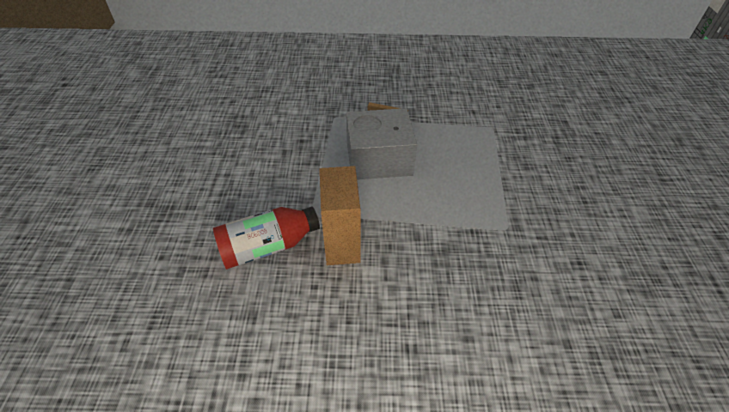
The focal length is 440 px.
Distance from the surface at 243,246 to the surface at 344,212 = 5.1 inches
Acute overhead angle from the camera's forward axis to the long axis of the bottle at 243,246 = 66°
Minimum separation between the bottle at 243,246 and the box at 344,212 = 0.2 inches
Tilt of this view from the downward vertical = 41°
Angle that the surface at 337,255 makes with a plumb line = 0°
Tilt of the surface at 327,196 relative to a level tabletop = 0°
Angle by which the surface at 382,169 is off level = 90°
